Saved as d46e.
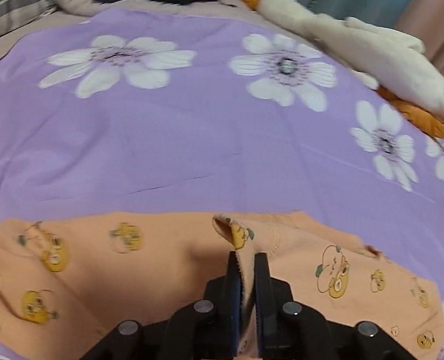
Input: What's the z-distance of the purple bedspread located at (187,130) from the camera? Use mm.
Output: 281
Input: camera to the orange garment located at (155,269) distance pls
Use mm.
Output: 165
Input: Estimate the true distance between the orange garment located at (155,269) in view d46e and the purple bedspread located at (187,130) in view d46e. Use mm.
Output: 169
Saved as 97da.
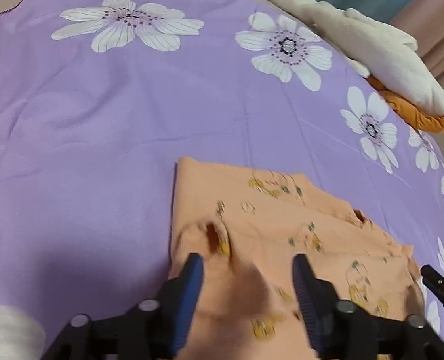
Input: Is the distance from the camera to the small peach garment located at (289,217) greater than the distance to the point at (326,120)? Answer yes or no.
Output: no
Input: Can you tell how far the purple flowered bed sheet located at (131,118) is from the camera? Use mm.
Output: 214
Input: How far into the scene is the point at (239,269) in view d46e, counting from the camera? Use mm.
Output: 99
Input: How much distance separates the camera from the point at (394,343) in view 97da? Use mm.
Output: 52
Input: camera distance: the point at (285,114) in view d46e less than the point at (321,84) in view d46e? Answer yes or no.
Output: yes
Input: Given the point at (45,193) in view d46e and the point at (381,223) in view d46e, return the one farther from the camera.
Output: point at (381,223) in view d46e
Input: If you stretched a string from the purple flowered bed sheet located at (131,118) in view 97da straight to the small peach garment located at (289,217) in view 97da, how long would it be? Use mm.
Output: 177
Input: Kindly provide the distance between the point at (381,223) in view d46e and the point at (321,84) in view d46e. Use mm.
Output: 324
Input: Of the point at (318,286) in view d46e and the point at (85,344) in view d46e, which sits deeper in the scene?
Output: point at (318,286) in view d46e
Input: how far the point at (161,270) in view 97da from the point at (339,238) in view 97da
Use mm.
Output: 184
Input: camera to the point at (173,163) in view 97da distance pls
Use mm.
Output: 212
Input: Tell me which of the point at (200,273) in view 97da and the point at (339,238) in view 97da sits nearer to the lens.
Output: point at (200,273) in view 97da
